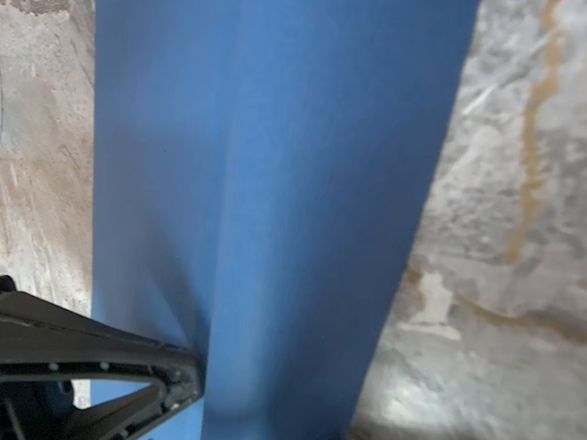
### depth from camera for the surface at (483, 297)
Approximately 7.4 cm.

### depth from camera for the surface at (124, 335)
Approximately 12.1 cm.

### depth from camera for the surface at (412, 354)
Approximately 8.3 cm.

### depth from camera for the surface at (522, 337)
Approximately 7.0 cm.

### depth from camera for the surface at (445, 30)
Approximately 7.5 cm.

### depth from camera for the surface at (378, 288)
Approximately 8.3 cm.

